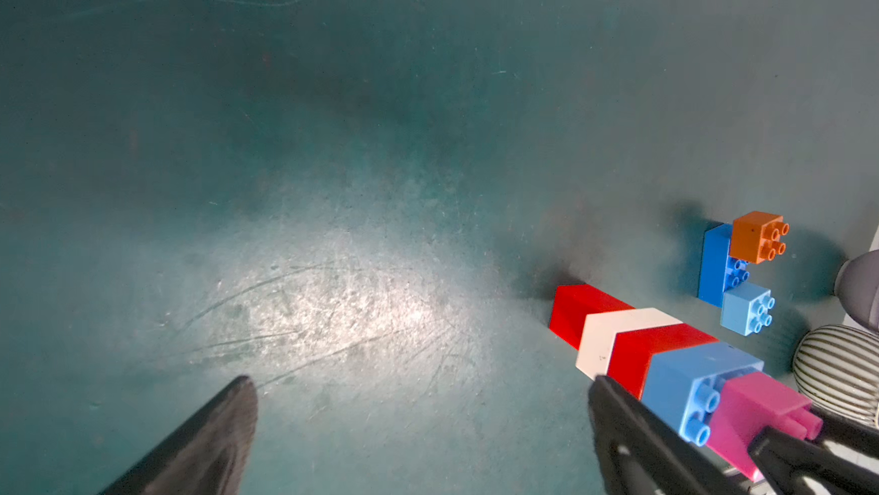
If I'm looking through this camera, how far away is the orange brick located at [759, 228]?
261 mm
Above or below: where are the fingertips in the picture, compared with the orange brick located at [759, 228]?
below
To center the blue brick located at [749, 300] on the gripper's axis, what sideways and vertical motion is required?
270 mm right, 98 mm down
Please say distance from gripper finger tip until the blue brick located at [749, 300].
326 mm
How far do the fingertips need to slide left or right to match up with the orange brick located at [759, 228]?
262 mm right
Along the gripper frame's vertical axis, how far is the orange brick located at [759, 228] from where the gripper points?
41 mm down
